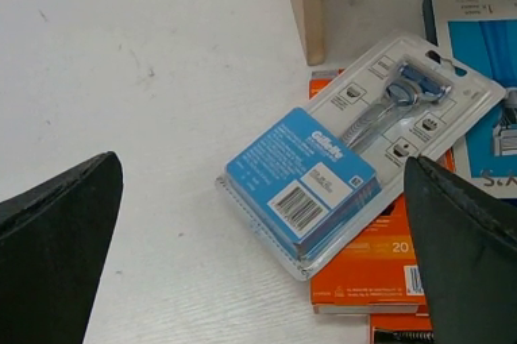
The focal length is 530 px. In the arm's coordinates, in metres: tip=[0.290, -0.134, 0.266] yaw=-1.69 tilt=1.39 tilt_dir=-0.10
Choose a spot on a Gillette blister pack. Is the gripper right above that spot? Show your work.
Gillette blister pack: at (319, 174)
Spot straight below the gripper: (304, 301)
Offset right in the picture ≈ 0.013 m
Offset up in the picture ≈ 0.069 m
Picture right, in the arm's axes = (cos(yaw), sin(yaw)) = (cos(-1.69), sin(-1.69)) = (-0.119, -0.993)
Picture up, in the arm's axes = (-sin(yaw), cos(yaw)) = (0.993, -0.119)
Move = offset right × picture right + offset up × picture up = 0.013 × (-0.119, -0.993) + 0.069 × (0.993, -0.119) = (0.067, -0.021) m
Target = tip + move = (0.290, -0.134) + (0.067, -0.021) = (0.357, -0.155) m
Distance to move = √(0.067² + (-0.021)²) = 0.070 m
Lined up (within 0.02 m)? 0.070 ≥ 0.02, so no
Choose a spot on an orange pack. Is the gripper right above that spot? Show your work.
Orange pack: at (373, 278)
Spot straight below the gripper: (304, 301)
Offset right in the picture ≈ 0.045 m
Offset up in the picture ≈ 0.006 m
Picture right, in the arm's axes = (cos(yaw), sin(yaw)) = (cos(-1.69), sin(-1.69)) = (-0.119, -0.993)
Picture up, in the arm's axes = (-sin(yaw), cos(yaw)) = (0.993, -0.119)
Move = offset right × picture right + offset up × picture up = 0.045 × (-0.119, -0.993) + 0.006 × (0.993, -0.119) = (0.001, -0.045) m
Target = tip + move = (0.290, -0.134) + (0.001, -0.045) = (0.291, -0.179) m
Distance to move = √(0.001² + (-0.045)²) = 0.045 m
Lined up (within 0.02 m)? 0.045 ≥ 0.02, so no
